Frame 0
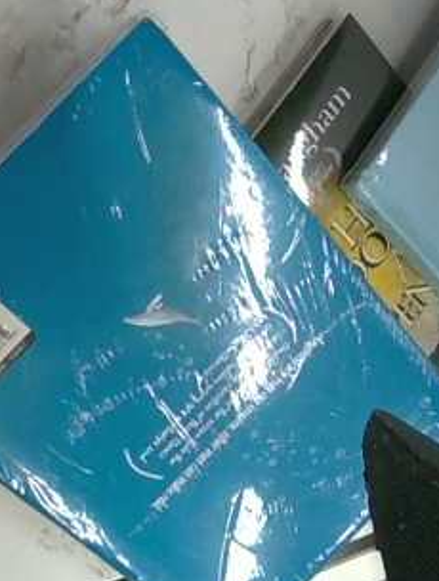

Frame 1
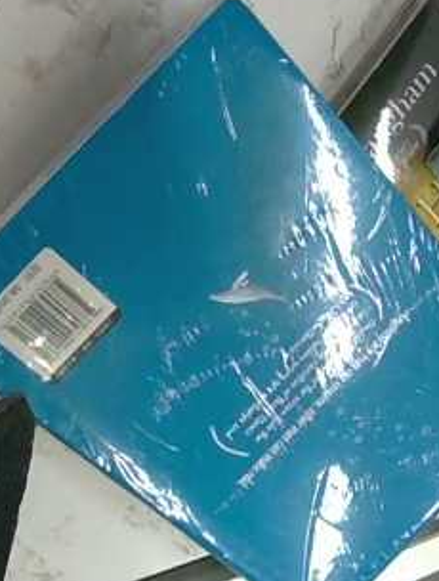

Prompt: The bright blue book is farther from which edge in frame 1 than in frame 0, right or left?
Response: left

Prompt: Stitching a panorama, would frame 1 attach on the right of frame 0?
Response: no

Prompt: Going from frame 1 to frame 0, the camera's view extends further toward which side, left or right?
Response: right

